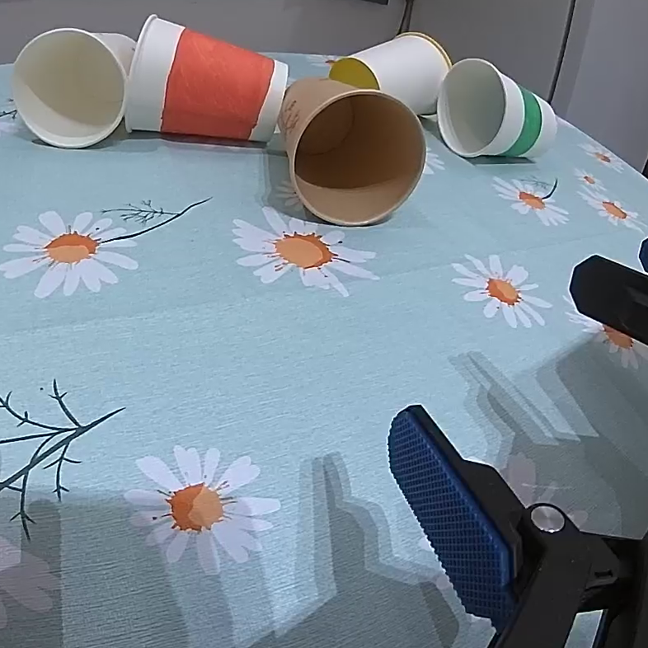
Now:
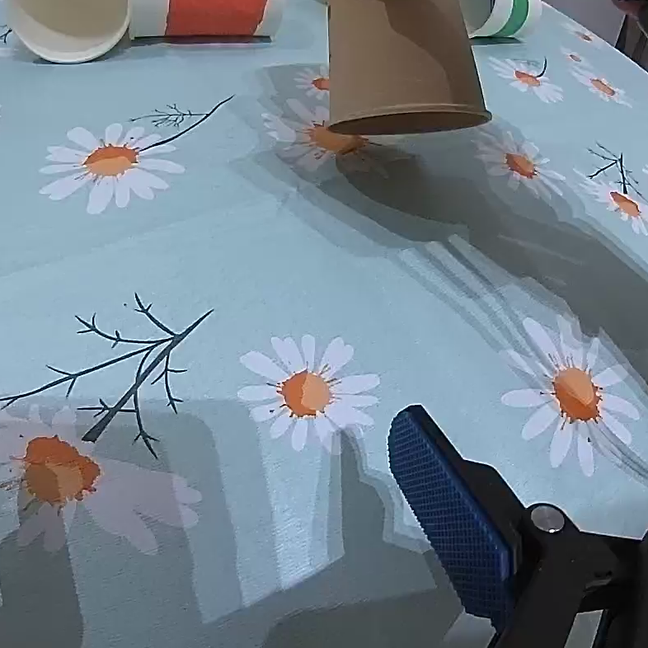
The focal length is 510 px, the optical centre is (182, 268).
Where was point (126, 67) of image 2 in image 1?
[116, 158]
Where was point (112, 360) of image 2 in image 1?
[14, 438]
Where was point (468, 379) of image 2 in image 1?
[385, 517]
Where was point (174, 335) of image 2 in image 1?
[78, 426]
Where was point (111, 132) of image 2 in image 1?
[80, 220]
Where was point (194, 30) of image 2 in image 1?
[189, 129]
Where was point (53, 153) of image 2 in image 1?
[20, 233]
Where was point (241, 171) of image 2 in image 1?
[193, 275]
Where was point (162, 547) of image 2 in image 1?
[11, 622]
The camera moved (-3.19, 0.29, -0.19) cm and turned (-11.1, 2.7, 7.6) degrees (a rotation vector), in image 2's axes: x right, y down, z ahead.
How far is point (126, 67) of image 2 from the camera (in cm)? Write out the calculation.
Same point in image 1: (116, 158)
Lens distortion: too large to triangulate
Estimated depth ≈ 27.3 cm
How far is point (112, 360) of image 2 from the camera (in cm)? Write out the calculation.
Same point in image 1: (14, 438)
Lens distortion: too large to triangulate
Estimated depth ≈ 15.2 cm
